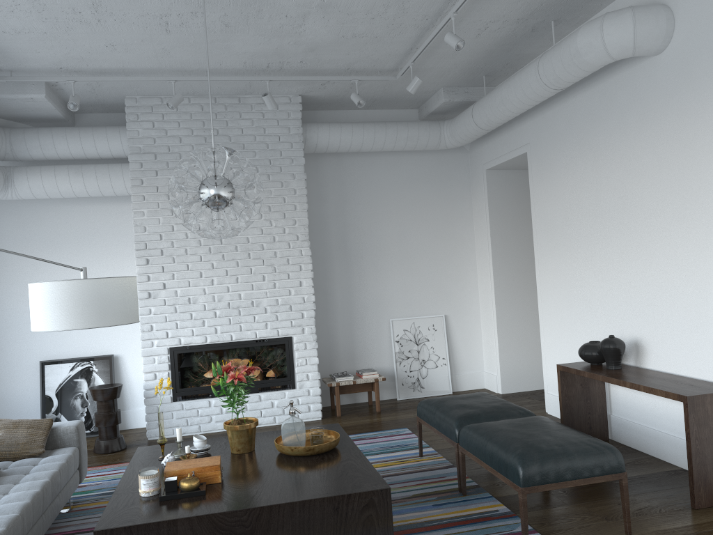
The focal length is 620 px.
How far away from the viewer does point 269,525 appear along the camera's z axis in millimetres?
2764

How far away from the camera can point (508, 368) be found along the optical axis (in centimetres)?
672

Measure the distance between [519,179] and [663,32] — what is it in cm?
300

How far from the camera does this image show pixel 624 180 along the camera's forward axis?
14.5 feet

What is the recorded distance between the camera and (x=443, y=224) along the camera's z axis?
23.1 feet

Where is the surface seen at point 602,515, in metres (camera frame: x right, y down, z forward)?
(1.35, 1.36, 3.38)

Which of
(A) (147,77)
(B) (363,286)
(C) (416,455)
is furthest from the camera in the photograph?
(B) (363,286)

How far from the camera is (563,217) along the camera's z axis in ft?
17.2

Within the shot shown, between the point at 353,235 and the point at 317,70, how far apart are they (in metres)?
1.96

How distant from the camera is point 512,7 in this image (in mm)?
4391

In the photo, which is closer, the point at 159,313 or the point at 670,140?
the point at 670,140

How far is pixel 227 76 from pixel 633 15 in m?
3.18

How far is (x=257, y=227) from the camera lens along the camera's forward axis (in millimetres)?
6016

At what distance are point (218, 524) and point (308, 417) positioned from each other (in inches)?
132

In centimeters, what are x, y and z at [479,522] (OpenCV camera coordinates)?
(67, 139, 337)

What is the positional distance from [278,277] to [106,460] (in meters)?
2.20

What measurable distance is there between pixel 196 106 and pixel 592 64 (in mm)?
3584

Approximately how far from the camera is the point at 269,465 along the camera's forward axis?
336 cm

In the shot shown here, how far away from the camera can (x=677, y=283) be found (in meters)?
3.97

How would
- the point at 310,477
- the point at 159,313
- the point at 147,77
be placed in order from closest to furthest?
the point at 310,477
the point at 147,77
the point at 159,313

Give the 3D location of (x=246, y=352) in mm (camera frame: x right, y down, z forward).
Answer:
(-1059, 817, 5965)

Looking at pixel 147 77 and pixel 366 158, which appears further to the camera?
pixel 366 158

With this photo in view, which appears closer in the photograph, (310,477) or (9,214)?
(310,477)
